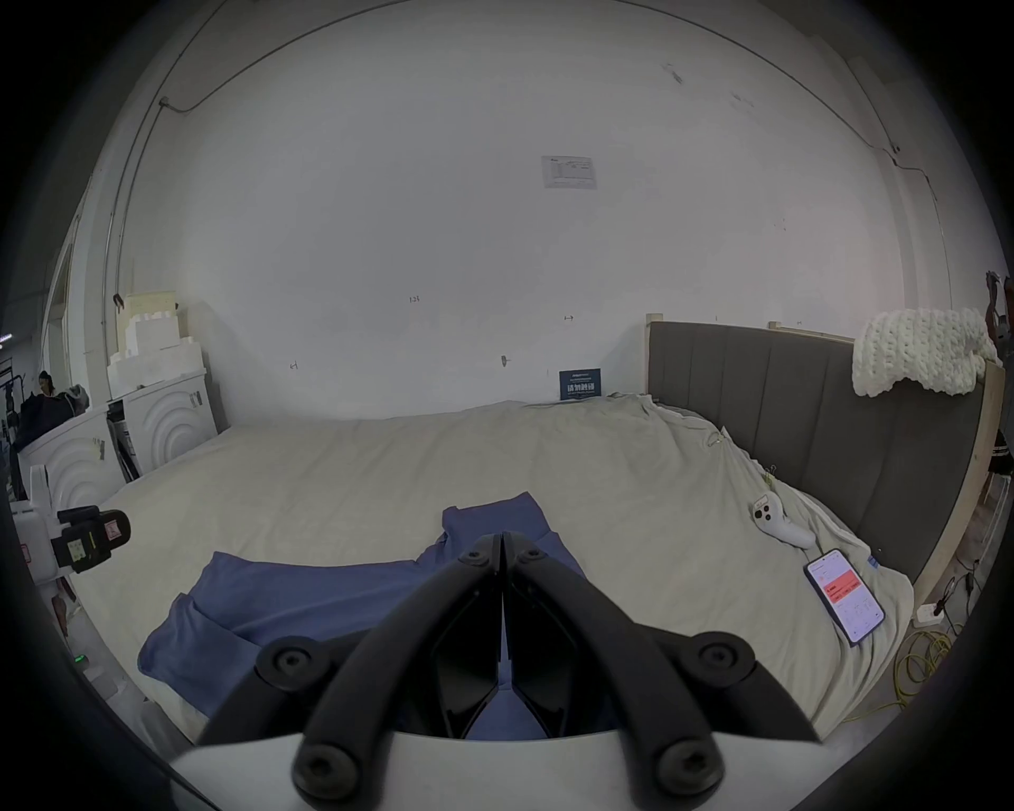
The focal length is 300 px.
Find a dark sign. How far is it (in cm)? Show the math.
Pixel: (579, 384)
Edges: (559, 385), (600, 383)
Apparent size = sqrt((600 - 559)^2 + (385 - 383)^2) = 41 px
Physical size ≈ 17.6 cm
Distance from the camera = focal length * physical size / apparent size = 300 * 17.6 / 41 = 128.8 cm
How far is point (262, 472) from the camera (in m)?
0.670
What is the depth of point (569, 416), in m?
0.970
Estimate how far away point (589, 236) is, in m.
1.063
